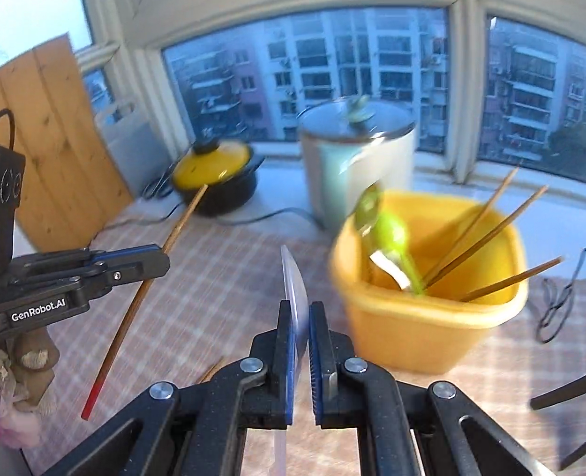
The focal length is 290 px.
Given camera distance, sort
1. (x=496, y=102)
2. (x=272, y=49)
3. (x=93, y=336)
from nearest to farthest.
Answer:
1. (x=93, y=336)
2. (x=496, y=102)
3. (x=272, y=49)

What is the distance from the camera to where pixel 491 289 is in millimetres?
173

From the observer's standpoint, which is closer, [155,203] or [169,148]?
[155,203]

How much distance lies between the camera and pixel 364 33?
0.397 metres

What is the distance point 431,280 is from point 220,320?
24.6cm

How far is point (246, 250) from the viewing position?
1.386ft

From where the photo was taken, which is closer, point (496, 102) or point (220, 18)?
point (496, 102)

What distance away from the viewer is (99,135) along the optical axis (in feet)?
1.641

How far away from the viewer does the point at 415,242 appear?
259mm

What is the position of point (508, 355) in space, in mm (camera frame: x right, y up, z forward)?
(232, -129, 229)

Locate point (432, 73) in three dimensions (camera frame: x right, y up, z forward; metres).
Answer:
(0.243, 0.285, 0.400)

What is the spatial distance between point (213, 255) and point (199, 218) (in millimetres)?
111

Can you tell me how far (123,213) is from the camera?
1.915ft

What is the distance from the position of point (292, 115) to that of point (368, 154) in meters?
0.318

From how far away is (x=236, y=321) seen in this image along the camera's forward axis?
336 millimetres

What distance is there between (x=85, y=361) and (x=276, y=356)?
397 mm

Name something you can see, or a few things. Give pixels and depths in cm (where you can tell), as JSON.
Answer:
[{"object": "clear plastic spoon", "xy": [294, 282]}, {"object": "yellow bucket", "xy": [425, 329], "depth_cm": 17.5}, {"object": "green utensil", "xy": [388, 235], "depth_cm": 24.0}]

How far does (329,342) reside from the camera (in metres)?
0.091
